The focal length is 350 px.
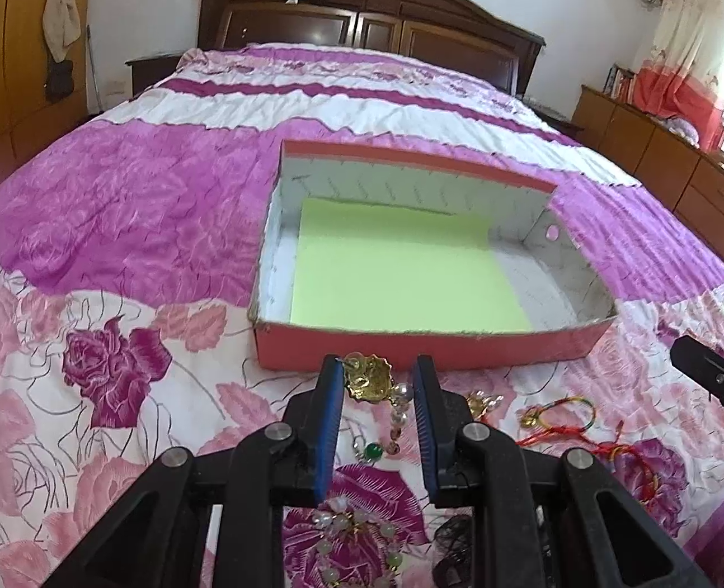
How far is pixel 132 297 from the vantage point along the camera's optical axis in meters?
0.223

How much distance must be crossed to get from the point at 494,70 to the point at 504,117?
3.130ft

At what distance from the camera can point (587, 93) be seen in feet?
5.565

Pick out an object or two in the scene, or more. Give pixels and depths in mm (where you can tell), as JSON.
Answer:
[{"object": "red box", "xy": [437, 354]}, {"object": "pearl chain", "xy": [398, 421]}, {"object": "gold pendant", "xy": [367, 379], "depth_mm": 118}, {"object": "green sheet", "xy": [409, 262], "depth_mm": 301}, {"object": "bedspread", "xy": [118, 240], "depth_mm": 251}, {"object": "pale bead bracelet", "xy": [359, 547]}]

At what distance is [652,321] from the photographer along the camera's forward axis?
0.309 meters

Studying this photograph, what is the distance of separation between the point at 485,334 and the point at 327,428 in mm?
139

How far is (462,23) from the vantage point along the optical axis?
145.9 cm

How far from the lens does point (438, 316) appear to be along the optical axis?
26.2 cm

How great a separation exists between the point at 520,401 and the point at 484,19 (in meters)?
2.151

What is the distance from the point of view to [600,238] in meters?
0.427

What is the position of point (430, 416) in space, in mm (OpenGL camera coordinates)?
(17, -31, -82)

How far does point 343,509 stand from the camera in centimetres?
15.1

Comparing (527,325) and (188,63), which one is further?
(188,63)

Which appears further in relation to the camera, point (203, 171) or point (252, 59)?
point (252, 59)

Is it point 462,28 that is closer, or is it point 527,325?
point 527,325

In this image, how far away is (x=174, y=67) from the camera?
4.098ft

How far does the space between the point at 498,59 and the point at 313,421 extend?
2198 mm

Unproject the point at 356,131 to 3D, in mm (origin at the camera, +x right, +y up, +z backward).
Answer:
(-11, 278, -543)
